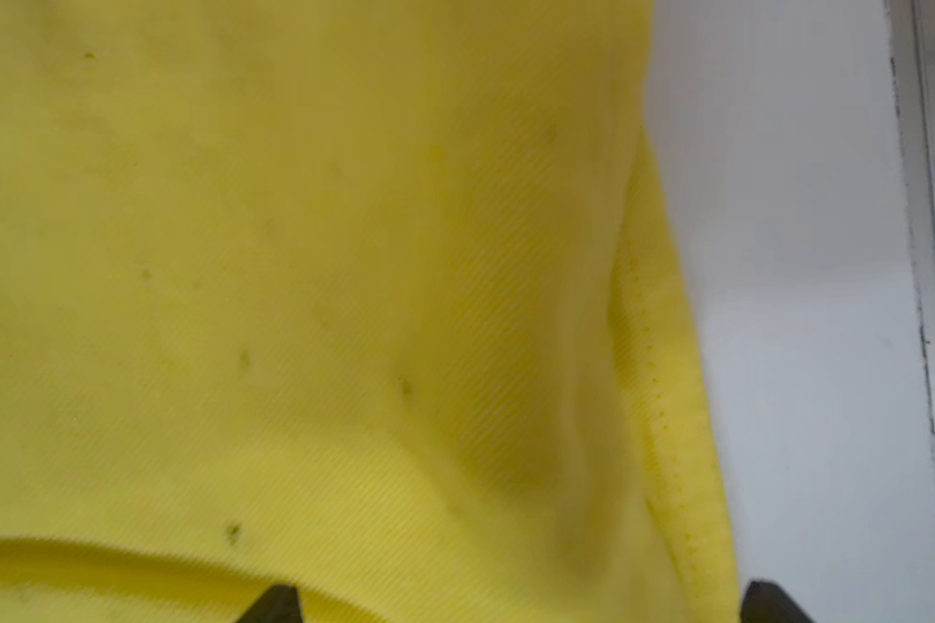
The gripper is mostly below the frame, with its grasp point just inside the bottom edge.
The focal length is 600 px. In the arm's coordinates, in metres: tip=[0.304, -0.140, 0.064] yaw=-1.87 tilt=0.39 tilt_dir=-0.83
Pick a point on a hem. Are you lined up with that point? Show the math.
Hem: pixel (673, 408)
Going straight down, the gripper lands at: (471, 481)
Offset right in the image ≈ 0.050 m
Offset up in the image ≈ 0.014 m
Image right, in the arm's axes = (cos(yaw), sin(yaw)) = (cos(-1.87), sin(-1.87)) = (-0.295, -0.956)
Image up, in the arm's axes = (-sin(yaw), cos(yaw)) = (0.956, -0.295)
Move = offset right × image right + offset up × image up = 0.050 × (-0.295, -0.956) + 0.014 × (0.956, -0.295) = (-0.001, -0.052) m
Goal = tip + move = (0.304, -0.140) + (-0.001, -0.052) = (0.303, -0.192) m
Length of the move = √((-0.001)² + (-0.052)²) = 0.052 m
Lined up (within 0.02 m)? 0.052 ≥ 0.02, so no
